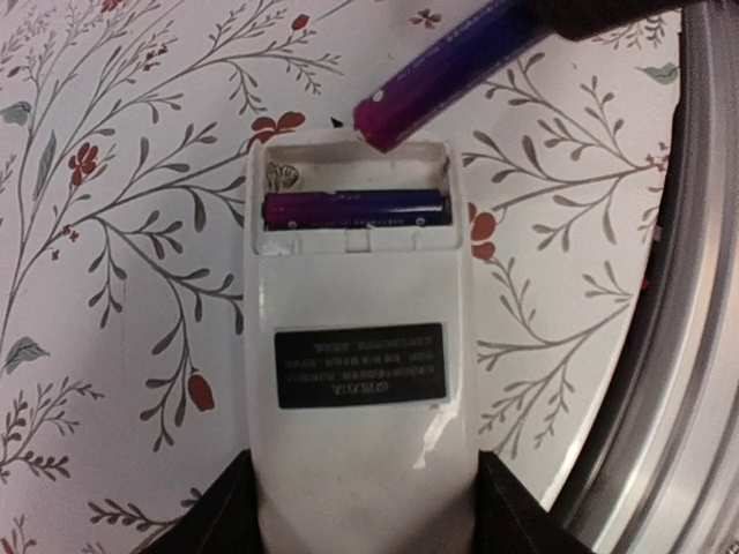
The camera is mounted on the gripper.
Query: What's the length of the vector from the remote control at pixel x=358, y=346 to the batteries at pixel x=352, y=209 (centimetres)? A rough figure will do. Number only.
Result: 3
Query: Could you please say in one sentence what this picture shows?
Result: A white remote control lies face down with its battery compartment open and one battery inside, while a second purple and blue battery is held above it.
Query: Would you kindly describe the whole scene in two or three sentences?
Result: A white handheld device, which looks like a remote control, is held between dark gripper fingers at the bottom of the view, with its back facing up and a black label on it. Its open compartment holds one purple and blue battery, and a similar battery is held by something dark at the upper right. The surface beneath is pale with red flowers and grey-green leaves, and there is a shiny, ridged metallic edge on the right.
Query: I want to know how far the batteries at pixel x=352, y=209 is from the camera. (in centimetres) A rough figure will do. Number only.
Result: 9
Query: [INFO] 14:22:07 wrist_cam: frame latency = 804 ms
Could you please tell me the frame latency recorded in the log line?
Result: 804 ms
